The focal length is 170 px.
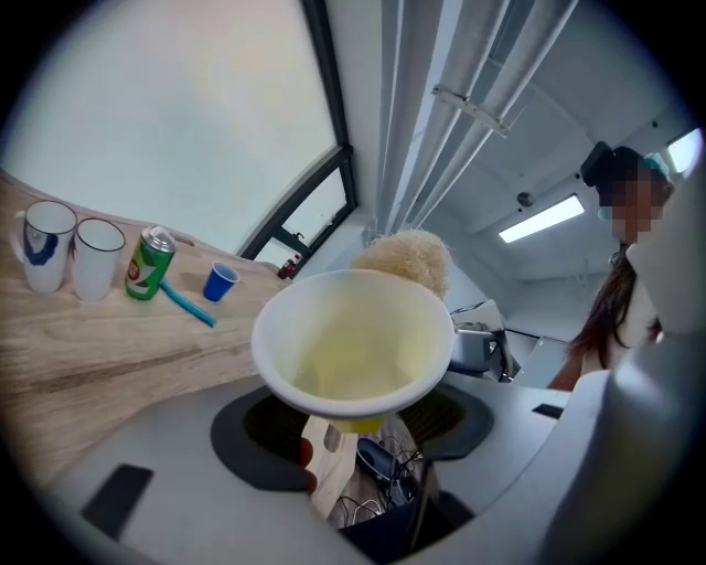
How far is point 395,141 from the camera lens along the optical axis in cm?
100.6

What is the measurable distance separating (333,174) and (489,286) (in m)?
3.41

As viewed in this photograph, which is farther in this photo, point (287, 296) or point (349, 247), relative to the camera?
point (349, 247)

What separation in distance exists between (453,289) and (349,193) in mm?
2416

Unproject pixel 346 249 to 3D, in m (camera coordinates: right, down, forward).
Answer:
(-0.064, -0.457, 2.112)

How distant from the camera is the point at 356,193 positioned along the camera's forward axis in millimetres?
1774

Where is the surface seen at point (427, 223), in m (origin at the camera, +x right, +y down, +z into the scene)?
(1.413, -1.164, 2.869)

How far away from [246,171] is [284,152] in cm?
25.6

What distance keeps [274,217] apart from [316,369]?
127.3cm

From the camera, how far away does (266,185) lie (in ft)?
2.96

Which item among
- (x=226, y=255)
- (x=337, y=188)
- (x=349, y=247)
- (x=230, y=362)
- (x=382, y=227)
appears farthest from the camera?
(x=382, y=227)

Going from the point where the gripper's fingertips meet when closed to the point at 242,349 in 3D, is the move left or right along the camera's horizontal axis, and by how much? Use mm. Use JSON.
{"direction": "left", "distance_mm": 233}

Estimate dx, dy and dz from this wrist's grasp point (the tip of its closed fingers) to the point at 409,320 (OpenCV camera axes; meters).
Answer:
(0.018, -0.037, -0.037)

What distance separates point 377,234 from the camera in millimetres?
2992

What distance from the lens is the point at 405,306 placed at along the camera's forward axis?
7.5cm

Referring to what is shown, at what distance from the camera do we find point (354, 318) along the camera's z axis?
0.292ft

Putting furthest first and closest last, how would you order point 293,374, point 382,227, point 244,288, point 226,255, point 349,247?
point 382,227
point 349,247
point 226,255
point 244,288
point 293,374

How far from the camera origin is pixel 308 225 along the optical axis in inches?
63.53

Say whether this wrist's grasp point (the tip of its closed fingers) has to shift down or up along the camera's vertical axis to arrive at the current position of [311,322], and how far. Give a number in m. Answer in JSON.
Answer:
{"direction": "up", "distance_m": 0.034}

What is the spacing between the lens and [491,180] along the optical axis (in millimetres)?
1695

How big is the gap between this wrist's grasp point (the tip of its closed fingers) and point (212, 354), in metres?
0.28

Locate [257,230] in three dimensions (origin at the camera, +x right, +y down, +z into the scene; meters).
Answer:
(-0.692, -0.408, 1.101)

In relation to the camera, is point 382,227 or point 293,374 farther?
point 382,227

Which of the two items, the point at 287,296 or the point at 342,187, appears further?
the point at 342,187

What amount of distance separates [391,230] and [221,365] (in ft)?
9.03

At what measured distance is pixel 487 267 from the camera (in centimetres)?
279.2

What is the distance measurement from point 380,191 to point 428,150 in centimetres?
69.5
